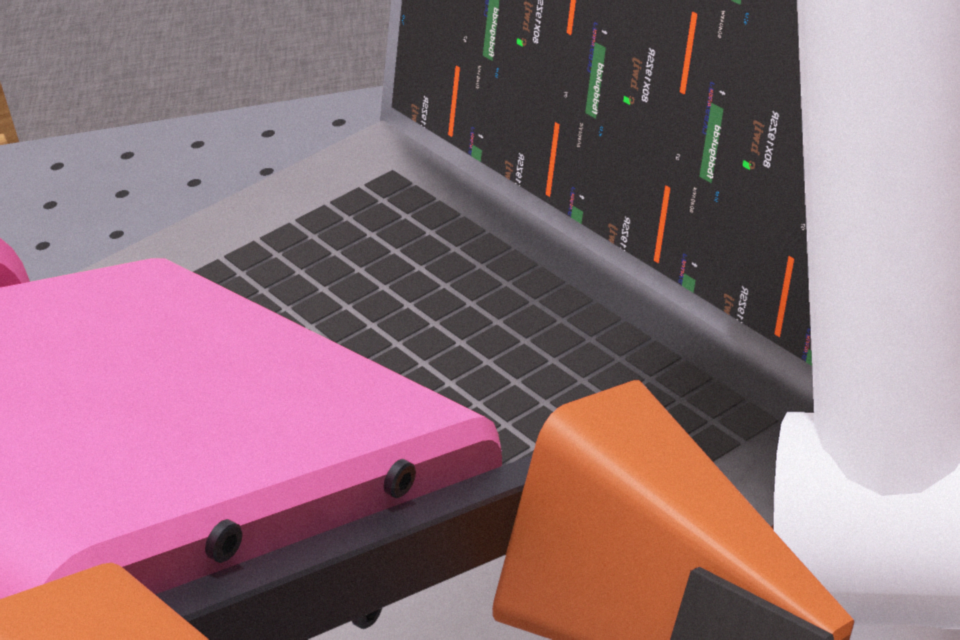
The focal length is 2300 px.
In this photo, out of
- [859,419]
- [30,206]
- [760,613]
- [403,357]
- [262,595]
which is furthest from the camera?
[30,206]

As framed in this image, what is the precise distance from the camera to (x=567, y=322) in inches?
37.14

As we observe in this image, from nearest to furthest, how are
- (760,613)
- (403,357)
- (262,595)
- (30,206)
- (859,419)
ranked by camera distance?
(262,595)
(760,613)
(859,419)
(403,357)
(30,206)

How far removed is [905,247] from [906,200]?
0.012 m

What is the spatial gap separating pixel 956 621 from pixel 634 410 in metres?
0.323

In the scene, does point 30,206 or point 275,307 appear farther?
point 30,206

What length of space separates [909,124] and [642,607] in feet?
0.955

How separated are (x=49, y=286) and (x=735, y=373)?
609 mm

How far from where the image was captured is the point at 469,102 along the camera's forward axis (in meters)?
1.035

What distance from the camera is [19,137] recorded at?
8.066 ft

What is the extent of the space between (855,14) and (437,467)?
0.958 feet

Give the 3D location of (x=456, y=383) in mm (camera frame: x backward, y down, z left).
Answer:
(-920, 25, 9)

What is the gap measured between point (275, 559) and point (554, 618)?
0.170 ft

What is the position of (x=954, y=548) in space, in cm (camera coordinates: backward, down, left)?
(-59.7, 5.9, -12.3)

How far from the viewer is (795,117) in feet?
2.841

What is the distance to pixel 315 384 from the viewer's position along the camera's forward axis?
0.993 feet

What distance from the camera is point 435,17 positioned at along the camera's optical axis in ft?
3.428

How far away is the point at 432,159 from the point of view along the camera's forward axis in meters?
1.061

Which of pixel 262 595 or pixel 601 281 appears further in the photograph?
pixel 601 281

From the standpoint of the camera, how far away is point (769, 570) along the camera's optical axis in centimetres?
29.0

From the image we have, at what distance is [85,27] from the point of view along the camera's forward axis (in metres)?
2.642

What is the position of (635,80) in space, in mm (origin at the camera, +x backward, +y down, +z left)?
(-938, -98, -63)

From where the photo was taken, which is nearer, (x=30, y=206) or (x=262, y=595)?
(x=262, y=595)
